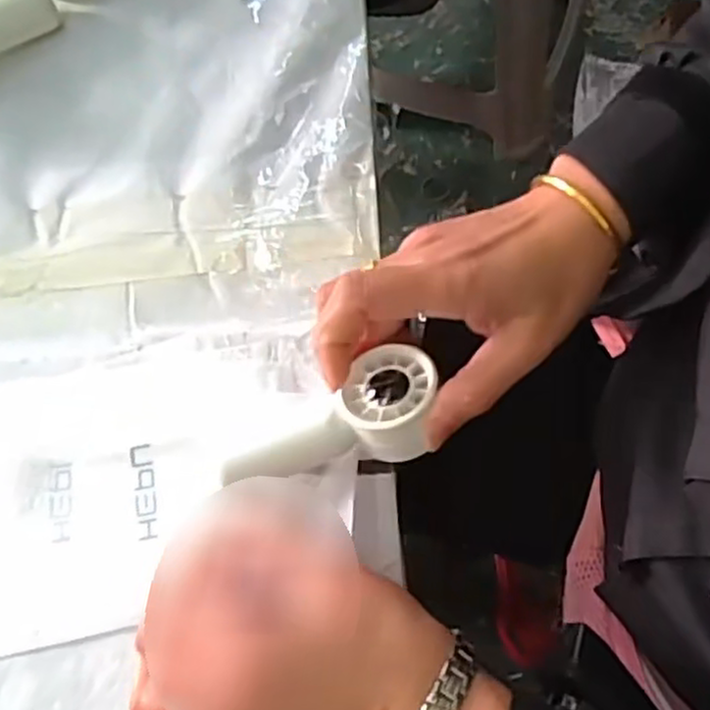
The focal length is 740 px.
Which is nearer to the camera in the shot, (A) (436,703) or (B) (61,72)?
(A) (436,703)

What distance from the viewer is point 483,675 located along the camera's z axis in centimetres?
30.0

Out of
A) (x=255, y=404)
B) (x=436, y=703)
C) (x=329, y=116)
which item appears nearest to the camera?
(x=436, y=703)

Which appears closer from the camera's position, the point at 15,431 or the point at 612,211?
the point at 612,211

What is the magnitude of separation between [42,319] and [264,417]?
0.439 ft

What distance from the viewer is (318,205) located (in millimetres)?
426

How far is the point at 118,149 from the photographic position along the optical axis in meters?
0.444

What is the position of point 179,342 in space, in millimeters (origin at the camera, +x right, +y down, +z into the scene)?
(-90, -8, 412)

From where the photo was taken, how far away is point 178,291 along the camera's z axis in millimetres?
422

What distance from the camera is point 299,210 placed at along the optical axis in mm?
427

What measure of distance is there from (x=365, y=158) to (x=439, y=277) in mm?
147

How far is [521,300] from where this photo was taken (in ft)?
1.050

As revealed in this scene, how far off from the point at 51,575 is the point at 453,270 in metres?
0.247

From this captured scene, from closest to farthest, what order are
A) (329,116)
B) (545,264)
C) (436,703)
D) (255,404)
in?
(436,703), (545,264), (255,404), (329,116)

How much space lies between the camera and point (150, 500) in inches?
15.61

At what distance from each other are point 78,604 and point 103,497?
0.050 m

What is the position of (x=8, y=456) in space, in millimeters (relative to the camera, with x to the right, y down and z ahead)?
(-171, 49, 407)

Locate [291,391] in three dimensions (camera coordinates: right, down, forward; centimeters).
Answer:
(-3.1, 1.8, 39.2)

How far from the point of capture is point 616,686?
1.066 ft

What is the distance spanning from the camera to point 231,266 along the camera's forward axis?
42.3 cm

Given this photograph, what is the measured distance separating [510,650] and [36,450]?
0.808 meters

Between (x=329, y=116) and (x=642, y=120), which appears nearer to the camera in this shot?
(x=642, y=120)
